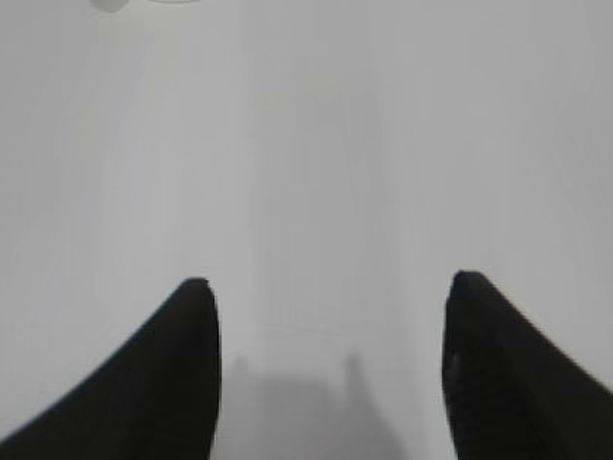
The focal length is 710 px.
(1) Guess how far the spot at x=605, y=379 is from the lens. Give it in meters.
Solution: ~0.277 m
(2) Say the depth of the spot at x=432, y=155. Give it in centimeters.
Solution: ~33.3 cm
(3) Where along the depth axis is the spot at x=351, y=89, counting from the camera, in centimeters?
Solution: ~35.5 cm
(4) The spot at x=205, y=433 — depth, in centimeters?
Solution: ~11.1 cm
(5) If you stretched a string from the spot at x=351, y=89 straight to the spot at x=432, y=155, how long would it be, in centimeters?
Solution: ~5.6 cm
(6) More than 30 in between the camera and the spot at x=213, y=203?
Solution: Nope
